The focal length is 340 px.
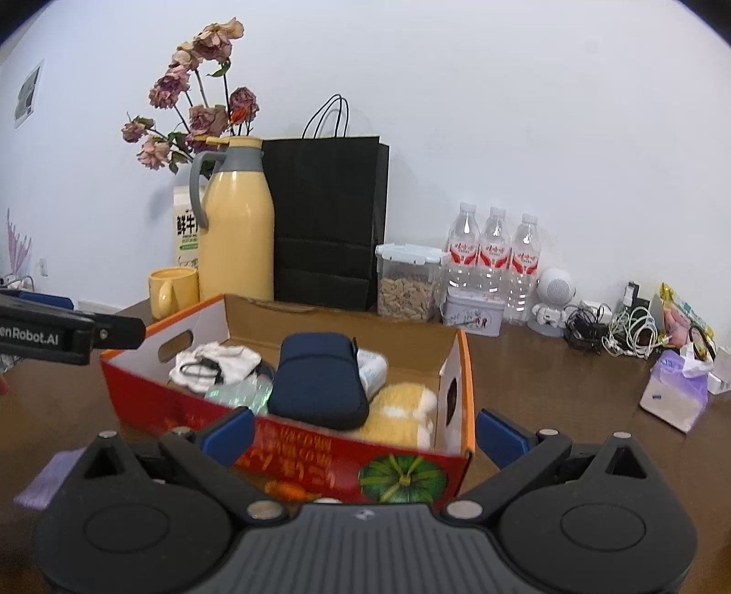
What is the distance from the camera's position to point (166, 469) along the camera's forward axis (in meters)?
0.07

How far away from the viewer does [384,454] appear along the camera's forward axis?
0.20m

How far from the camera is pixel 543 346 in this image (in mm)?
557

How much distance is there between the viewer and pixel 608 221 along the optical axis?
56.1 cm

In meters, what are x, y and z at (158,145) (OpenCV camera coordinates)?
(-0.414, -0.367, 0.507)

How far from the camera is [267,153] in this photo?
0.59 metres

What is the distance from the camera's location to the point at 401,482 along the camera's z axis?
8.12 inches

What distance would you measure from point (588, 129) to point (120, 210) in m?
1.30

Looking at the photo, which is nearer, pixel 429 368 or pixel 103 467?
pixel 103 467

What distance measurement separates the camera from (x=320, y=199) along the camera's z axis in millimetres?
592

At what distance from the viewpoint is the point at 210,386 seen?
0.29 m

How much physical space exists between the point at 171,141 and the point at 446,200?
1.949ft

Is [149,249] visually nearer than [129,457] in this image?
No

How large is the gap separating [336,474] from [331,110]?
702 mm

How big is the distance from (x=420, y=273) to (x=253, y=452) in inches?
16.82

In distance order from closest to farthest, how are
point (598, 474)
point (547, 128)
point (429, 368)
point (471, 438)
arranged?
point (598, 474) → point (471, 438) → point (429, 368) → point (547, 128)

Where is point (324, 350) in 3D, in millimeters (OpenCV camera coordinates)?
(-36, 18, 290)

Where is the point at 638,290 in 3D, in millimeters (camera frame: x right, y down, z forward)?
(601, -87, 571)

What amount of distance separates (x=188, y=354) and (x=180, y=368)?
1.53 inches

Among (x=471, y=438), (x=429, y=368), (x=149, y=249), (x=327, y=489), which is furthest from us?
(x=149, y=249)

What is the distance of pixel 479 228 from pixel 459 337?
0.36 m

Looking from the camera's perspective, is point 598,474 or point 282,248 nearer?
point 598,474

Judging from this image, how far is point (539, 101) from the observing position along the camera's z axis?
0.51 metres
